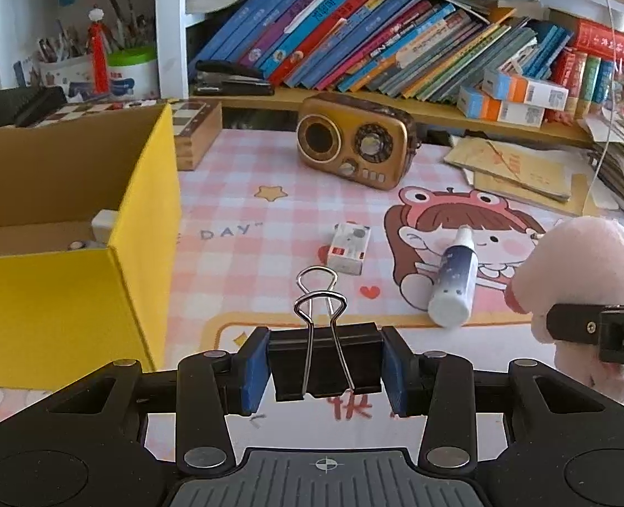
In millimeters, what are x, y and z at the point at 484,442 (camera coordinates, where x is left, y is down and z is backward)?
(-107, 121, -227)

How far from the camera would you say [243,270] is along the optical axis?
0.348 meters

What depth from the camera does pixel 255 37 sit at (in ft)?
1.947

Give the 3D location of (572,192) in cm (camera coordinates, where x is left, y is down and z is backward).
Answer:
(-36.5, -8.3, -49.5)

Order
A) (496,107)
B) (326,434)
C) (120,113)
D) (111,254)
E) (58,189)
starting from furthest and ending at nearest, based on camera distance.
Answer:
(496,107), (58,189), (120,113), (326,434), (111,254)

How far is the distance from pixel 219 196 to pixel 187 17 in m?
0.316

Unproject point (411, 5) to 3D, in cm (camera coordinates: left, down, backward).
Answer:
(-15.2, -38.7, -55.2)

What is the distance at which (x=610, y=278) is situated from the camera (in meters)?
0.163

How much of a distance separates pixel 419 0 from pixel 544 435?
2.162 feet

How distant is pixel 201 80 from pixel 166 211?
370mm

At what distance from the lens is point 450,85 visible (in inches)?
24.61

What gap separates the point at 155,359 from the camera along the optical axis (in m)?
0.241

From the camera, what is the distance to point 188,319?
11.81 inches

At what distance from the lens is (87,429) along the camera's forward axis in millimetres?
64

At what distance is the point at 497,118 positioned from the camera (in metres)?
0.601

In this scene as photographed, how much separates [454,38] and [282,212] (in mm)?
432

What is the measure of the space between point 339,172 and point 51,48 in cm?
67.6

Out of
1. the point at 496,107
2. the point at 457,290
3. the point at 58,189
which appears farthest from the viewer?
the point at 496,107

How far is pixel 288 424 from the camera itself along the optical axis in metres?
0.240

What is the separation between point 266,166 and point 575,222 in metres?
0.378

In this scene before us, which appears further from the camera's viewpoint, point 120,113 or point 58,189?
point 58,189

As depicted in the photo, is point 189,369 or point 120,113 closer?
point 189,369

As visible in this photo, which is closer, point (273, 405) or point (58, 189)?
point (273, 405)
